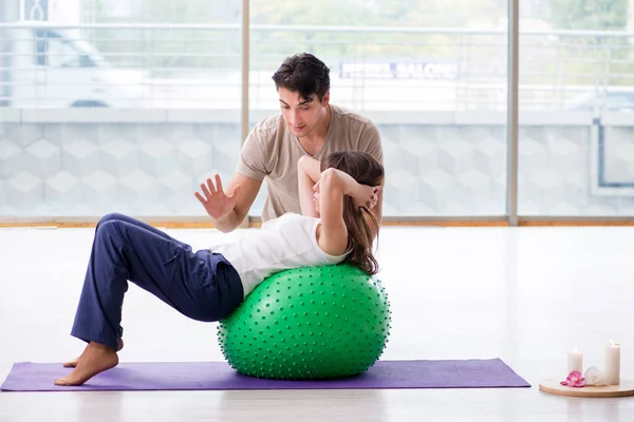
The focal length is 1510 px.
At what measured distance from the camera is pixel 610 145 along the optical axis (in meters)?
11.3

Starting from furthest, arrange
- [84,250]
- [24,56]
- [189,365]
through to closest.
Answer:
[24,56] > [84,250] > [189,365]

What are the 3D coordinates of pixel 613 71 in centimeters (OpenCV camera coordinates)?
(223, -105, 1135)

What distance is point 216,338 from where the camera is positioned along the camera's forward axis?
16.5 feet

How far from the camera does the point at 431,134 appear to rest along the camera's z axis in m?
11.3

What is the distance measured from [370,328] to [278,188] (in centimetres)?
112

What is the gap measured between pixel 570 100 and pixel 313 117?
23.4 ft

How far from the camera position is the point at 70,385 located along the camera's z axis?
3.86 m

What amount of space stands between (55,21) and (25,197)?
1.29 m

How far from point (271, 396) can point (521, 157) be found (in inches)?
306

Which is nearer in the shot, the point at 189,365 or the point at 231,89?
the point at 189,365

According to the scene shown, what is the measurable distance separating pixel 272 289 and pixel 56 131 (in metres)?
7.22

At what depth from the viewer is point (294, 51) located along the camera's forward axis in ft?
36.2

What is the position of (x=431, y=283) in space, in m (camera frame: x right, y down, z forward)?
(0.53, 0.33, 6.93)

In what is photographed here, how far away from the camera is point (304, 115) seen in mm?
4443

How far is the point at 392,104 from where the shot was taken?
11.2 metres

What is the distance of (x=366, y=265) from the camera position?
4.06 meters

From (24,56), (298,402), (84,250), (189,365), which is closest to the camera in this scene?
(298,402)

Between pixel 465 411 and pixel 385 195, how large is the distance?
778 cm

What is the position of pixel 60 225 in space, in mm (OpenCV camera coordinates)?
(-1834, 102, 10783)

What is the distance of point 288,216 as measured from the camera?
13.4ft

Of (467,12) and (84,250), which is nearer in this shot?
(84,250)

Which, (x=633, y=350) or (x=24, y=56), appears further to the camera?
(x=24, y=56)
